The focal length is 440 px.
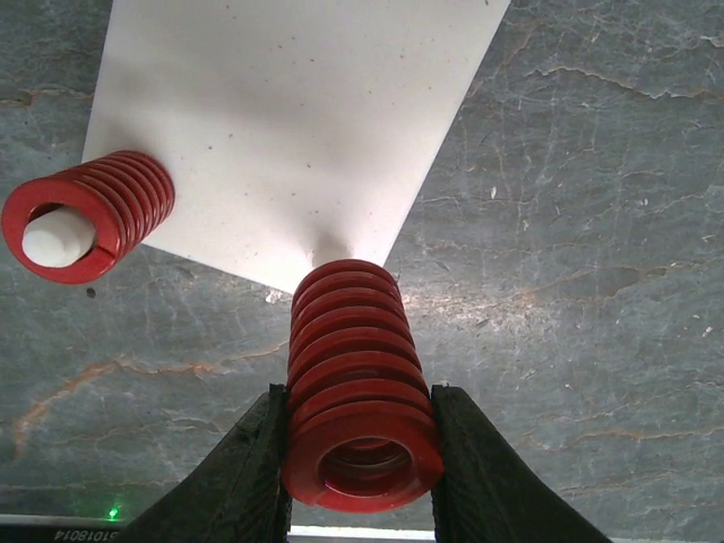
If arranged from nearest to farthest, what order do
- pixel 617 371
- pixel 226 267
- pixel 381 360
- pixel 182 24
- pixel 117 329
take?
1. pixel 381 360
2. pixel 182 24
3. pixel 226 267
4. pixel 117 329
5. pixel 617 371

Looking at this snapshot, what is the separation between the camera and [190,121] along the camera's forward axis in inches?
6.24

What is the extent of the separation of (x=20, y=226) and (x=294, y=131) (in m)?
0.090

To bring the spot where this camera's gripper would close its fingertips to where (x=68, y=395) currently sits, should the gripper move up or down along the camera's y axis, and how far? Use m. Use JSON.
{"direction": "down", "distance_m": 0.026}

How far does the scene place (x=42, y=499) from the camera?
0.804 ft

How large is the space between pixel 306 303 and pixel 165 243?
0.297 feet

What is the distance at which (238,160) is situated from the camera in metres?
0.165

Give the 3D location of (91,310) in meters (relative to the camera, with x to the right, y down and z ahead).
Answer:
(-0.127, 0.016, 0.200)

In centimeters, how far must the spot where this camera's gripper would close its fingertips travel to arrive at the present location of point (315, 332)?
2.6

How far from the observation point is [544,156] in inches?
7.46

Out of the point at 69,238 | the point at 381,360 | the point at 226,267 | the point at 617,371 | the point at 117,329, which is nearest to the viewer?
the point at 381,360

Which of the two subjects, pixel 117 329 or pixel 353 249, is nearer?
pixel 353 249

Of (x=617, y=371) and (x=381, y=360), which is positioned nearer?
(x=381, y=360)

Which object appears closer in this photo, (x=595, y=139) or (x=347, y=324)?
(x=347, y=324)

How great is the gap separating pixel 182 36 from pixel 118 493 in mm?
234

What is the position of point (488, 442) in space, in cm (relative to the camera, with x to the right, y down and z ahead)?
(1.9, 2.7, 7.0)

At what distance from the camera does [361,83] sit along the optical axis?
0.520 ft

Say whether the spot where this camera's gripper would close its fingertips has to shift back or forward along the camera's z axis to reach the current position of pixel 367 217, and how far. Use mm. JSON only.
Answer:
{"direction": "forward", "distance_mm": 84}

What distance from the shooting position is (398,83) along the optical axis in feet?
0.523

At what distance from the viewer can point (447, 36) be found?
15.4 centimetres

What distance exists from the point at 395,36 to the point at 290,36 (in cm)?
3.6

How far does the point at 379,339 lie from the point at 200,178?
0.108 m

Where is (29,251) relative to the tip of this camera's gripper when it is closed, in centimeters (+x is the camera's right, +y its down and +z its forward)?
(-8.7, -4.0, 1.5)

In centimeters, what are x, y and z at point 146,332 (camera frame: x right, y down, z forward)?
(-10.5, 2.6, 20.7)

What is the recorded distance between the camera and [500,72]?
17.4 centimetres

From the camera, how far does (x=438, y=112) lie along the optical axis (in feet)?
0.540

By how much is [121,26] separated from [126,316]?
0.395ft
